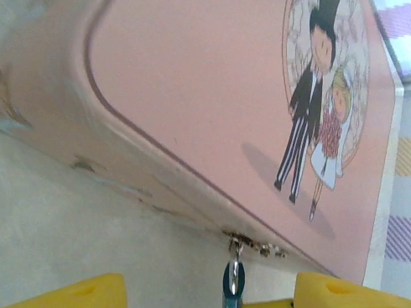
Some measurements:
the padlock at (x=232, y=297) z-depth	7 inches
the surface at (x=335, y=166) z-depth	7 inches
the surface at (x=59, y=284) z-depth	6 inches
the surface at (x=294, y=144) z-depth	6 inches
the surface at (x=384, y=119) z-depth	10 inches
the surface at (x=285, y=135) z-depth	5 inches
